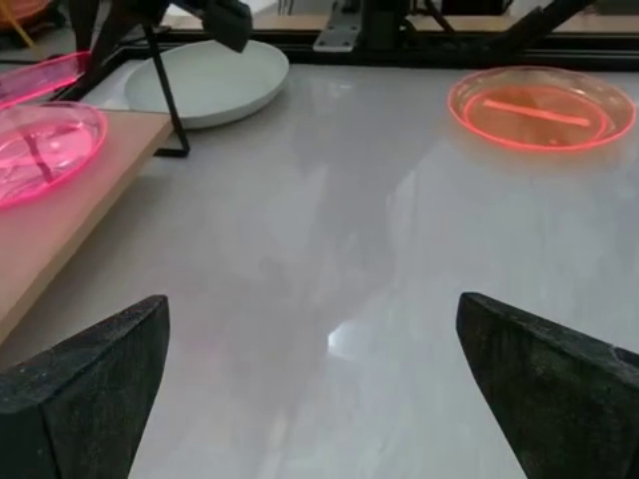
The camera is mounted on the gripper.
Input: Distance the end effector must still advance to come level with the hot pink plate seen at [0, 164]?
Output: 0.264m more.
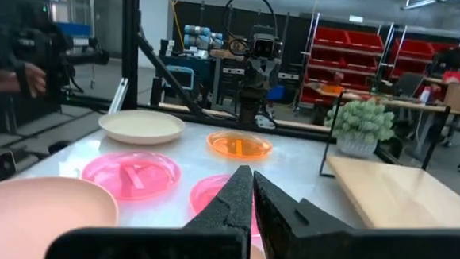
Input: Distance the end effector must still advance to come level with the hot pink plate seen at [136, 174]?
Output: 0.287m more.
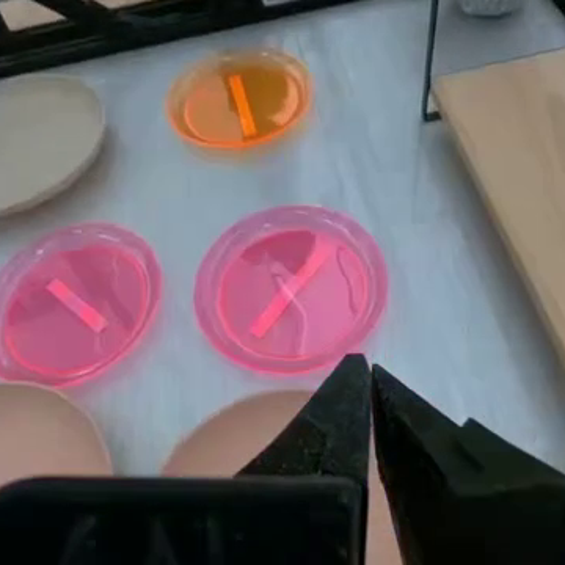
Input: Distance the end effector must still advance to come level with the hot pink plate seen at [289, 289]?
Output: 0.293m more.
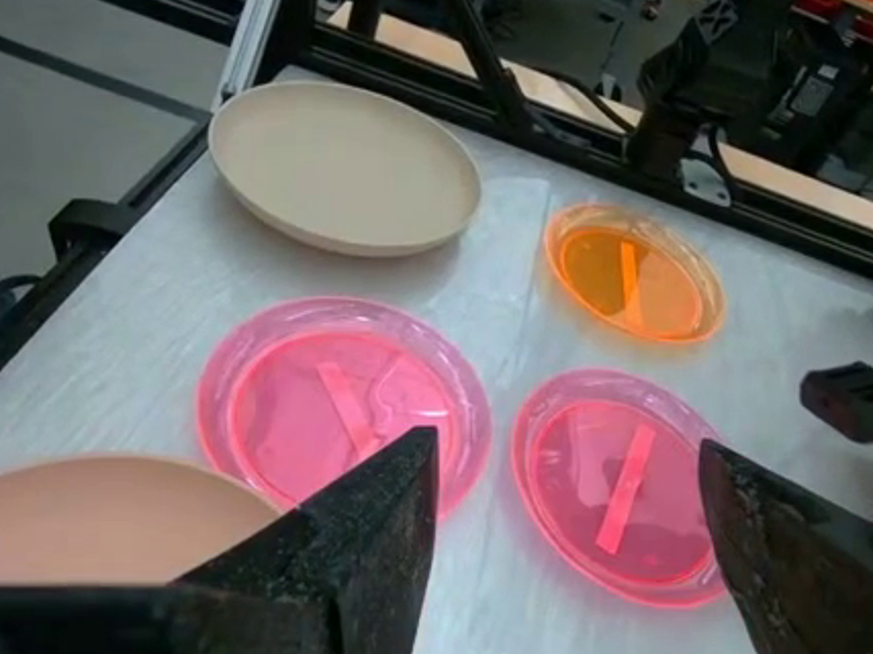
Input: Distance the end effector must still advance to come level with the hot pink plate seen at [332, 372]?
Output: 0.250m more.
